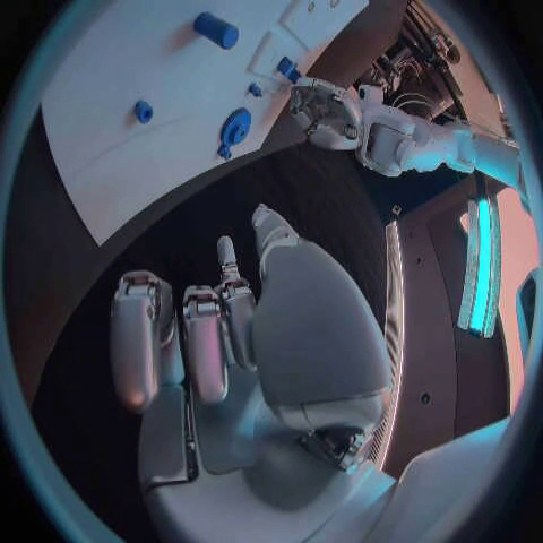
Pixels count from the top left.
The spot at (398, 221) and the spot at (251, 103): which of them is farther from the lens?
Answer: The spot at (398, 221)
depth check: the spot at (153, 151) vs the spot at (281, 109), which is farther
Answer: The spot at (281, 109)
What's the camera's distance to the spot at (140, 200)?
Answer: About 0.159 m
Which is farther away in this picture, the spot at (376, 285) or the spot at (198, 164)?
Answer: The spot at (376, 285)
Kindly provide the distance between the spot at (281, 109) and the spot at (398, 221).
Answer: About 3.080 m
